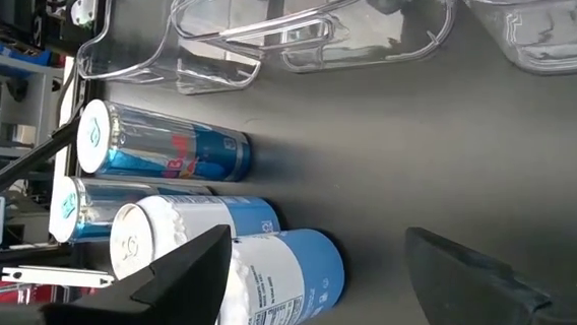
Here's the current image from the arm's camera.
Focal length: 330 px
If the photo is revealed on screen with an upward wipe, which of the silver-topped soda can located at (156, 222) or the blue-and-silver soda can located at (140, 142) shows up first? the silver-topped soda can
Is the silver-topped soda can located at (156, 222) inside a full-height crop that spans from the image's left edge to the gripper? yes
